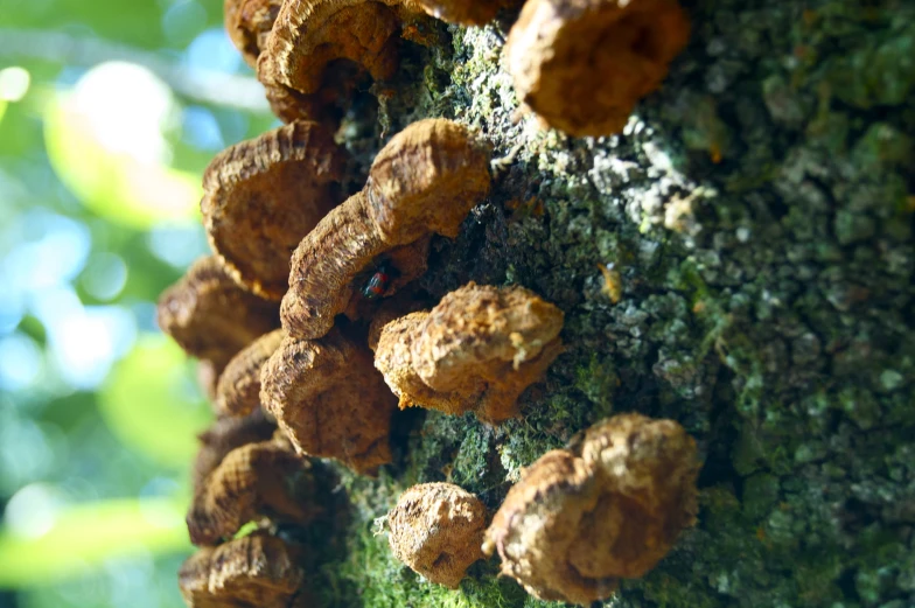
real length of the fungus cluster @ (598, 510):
4.9cm
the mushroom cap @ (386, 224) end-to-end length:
6.1cm
